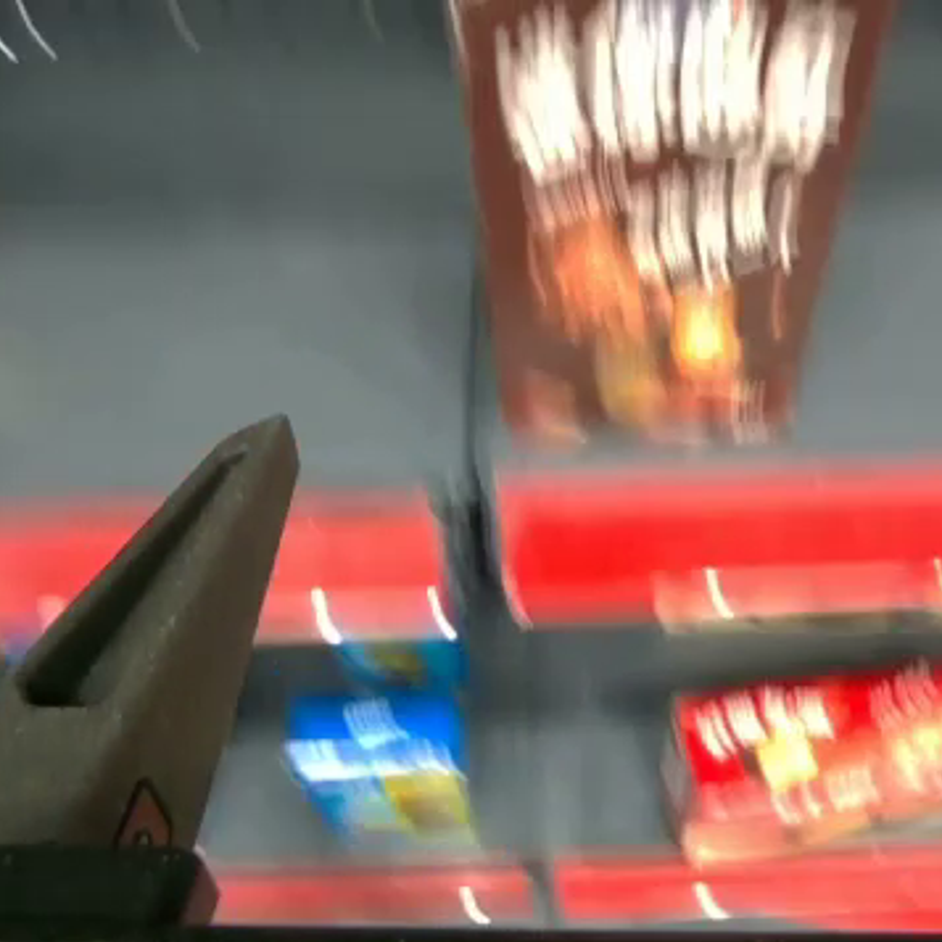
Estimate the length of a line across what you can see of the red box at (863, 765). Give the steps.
Real size ~ 9.7 cm
Edge pixels: (848, 677), (873, 823)
Apparent size = sqrt((873 - 848)**2 + (823 - 677)**2) = 148 px
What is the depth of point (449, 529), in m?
0.279
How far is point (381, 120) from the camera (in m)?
0.423
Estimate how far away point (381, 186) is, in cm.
38.7
